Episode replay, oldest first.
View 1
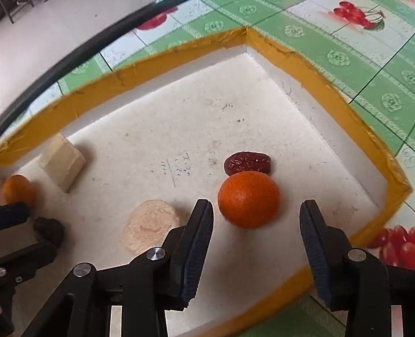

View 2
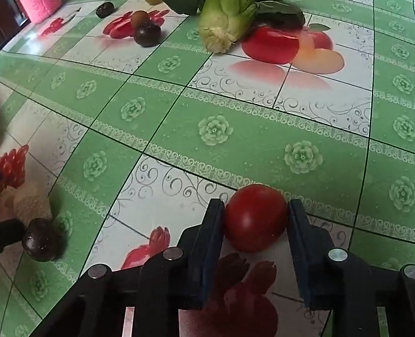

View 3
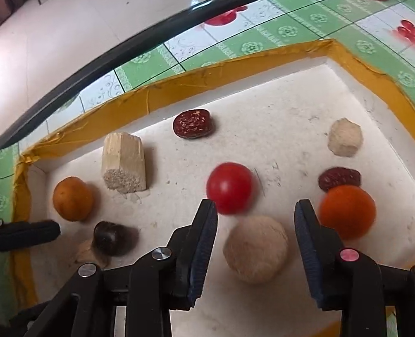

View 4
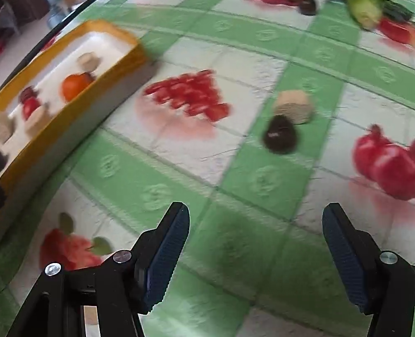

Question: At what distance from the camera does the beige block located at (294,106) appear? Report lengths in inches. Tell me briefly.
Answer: About 6.7 inches.

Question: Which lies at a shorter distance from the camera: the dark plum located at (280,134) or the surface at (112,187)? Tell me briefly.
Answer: The closer one is the dark plum located at (280,134).

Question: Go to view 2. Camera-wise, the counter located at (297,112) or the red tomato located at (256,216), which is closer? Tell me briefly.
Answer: Looks like the red tomato.

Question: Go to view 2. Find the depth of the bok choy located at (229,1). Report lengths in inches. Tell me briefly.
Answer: That's 6.9 inches.

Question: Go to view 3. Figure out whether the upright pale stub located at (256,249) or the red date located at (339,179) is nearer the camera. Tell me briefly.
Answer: The upright pale stub, by the look of it.

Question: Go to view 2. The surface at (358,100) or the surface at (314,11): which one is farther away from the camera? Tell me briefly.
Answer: The more distant is the surface at (314,11).

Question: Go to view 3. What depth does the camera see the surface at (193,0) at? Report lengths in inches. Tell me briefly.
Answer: Approximately 61.5 inches.

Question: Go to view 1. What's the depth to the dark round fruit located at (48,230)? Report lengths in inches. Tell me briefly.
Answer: Roughly 6.2 inches.

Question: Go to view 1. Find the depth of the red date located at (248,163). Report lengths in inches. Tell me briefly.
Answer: Its depth is about 6.3 inches.

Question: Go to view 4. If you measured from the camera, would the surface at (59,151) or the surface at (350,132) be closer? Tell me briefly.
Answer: Pretty sure it's the surface at (350,132).

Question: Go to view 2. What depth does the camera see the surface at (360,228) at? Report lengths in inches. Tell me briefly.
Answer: Looks like 4.5 inches.

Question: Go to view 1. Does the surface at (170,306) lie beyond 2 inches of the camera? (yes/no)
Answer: Yes.

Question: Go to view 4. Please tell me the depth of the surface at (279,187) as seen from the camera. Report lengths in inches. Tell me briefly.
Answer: It's 6.8 inches away.

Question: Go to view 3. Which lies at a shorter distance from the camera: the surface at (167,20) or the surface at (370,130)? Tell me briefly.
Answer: Looks like the surface at (370,130).

